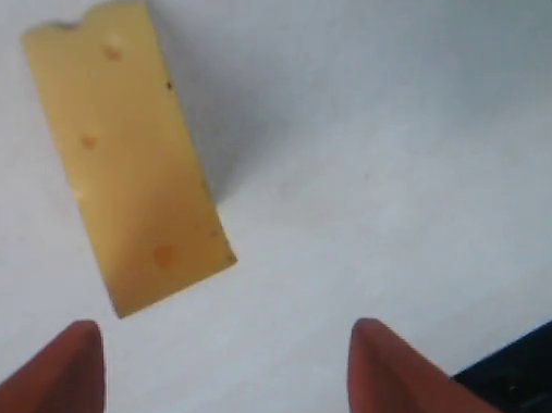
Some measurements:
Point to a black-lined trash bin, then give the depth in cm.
not found

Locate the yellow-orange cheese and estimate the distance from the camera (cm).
(125, 155), 12.5 centimeters

